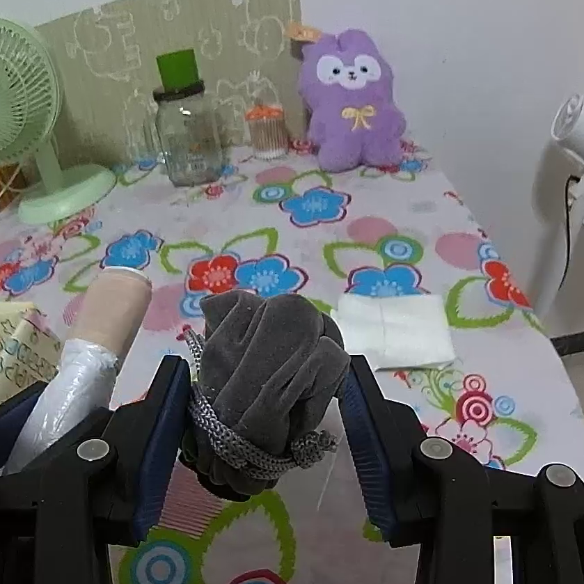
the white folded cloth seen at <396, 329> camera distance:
11.5 inches.
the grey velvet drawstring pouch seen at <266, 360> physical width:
1.5 inches.
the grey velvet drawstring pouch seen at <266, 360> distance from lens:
4.2 inches.
